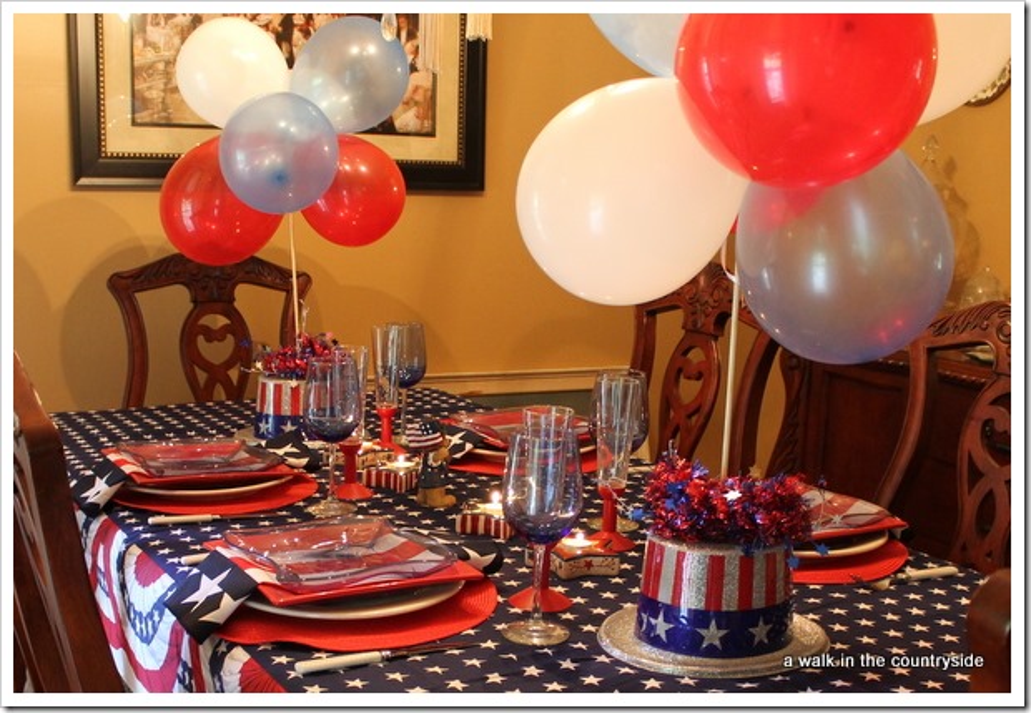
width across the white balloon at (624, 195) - 0.24 m
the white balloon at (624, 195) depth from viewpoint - 2.18 m
